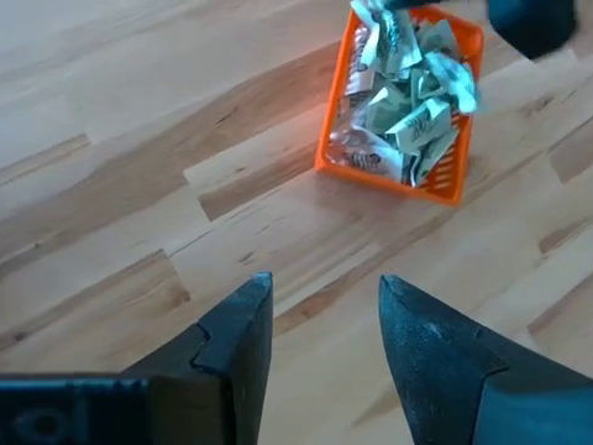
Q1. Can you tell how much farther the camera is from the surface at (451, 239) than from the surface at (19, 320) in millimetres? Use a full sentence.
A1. The surface at (451, 239) is farther from the camera than the surface at (19, 320) by 93 millimeters.

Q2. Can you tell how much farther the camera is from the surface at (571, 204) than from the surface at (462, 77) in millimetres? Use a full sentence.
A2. The surface at (571, 204) is farther from the camera than the surface at (462, 77) by 94 millimeters.

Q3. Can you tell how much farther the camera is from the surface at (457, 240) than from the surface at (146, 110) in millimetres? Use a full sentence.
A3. The surface at (457, 240) is farther from the camera than the surface at (146, 110) by 57 millimeters.

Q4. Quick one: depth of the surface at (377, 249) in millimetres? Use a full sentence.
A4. The range from the camera to the surface at (377, 249) is 337 millimeters.

